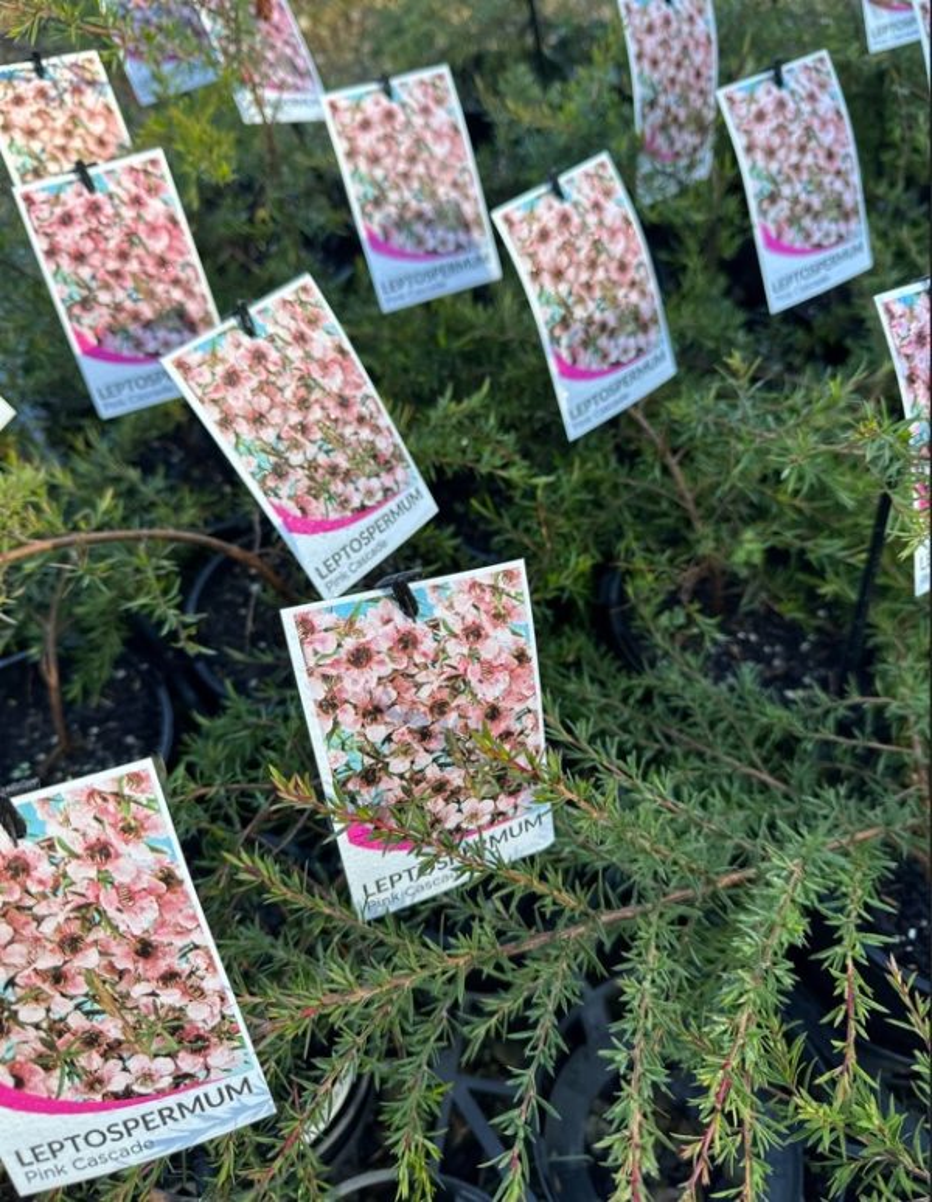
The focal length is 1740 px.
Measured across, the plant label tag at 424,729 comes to 88 mm.
